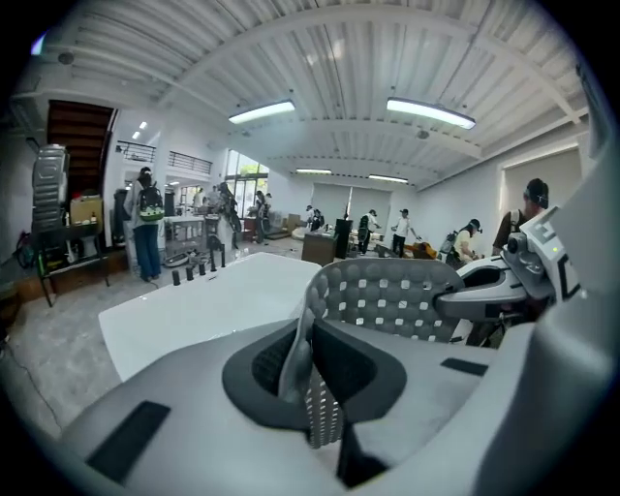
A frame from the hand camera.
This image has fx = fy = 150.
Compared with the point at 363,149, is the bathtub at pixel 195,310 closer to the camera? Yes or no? yes
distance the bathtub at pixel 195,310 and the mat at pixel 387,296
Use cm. 80.6 cm
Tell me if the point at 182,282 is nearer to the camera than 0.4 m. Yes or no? no
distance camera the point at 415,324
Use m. 0.146 m
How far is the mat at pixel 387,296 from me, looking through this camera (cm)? 15.4 cm
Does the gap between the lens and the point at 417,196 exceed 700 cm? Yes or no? no
